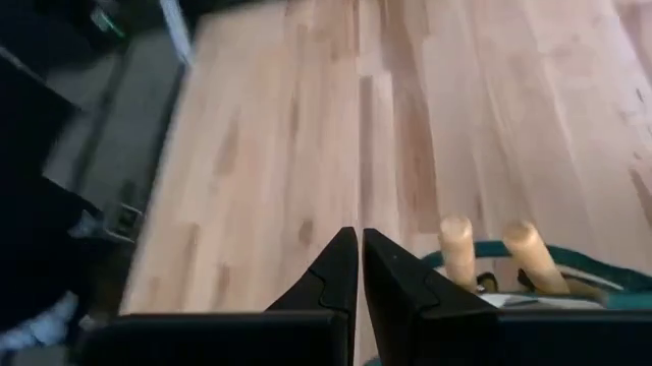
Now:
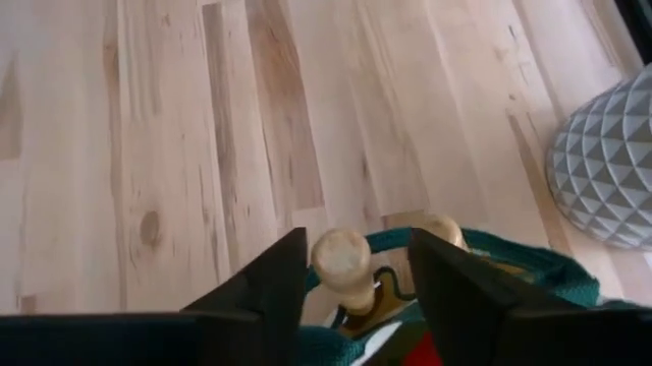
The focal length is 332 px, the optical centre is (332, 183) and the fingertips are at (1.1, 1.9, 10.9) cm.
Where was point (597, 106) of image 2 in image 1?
out of view
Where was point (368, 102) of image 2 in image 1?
[487, 153]
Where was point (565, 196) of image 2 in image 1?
out of view
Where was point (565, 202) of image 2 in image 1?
out of view
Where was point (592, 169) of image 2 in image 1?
out of view
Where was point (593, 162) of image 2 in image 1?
out of view
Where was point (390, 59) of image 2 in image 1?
[510, 119]
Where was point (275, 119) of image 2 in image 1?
[406, 162]
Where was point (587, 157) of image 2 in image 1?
out of view
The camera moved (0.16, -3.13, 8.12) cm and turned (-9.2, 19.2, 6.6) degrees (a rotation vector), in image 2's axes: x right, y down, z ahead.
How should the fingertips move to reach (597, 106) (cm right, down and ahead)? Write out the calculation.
Same point in image 1: out of view, so can't triangulate
Estimated depth ≈ 24.1 cm
Right of the camera ≈ 19.5 cm
Down from the camera ≈ -5.7 cm
Offset = (right, down, depth) - fingertips = (19.5, -5.7, 24.1) - (1.1, 1.9, 10.9) = (18.4, -7.6, 13.2) cm
Would closing now pinch that exact spot? no
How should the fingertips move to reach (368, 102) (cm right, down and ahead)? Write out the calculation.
Same point in image 1: (487, 153)
Lens distortion: small, but the shift is too small to rely on once the turn is undone
Estimated depth ≈ 30.6 cm
Right of the camera = (x - centre x) × depth / focal length = (368 - 332) × 30.6 / 332 = 3.3 cm
Down from the camera = (y - centre y) × depth / focal length = (102 - 183) × 30.6 / 332 = -7.5 cm
Offset = (right, down, depth) - fingertips = (3.3, -7.5, 30.6) - (1.1, 1.9, 10.9) = (2.2, -9.4, 19.7) cm
Would closing now pinch that exact spot? no
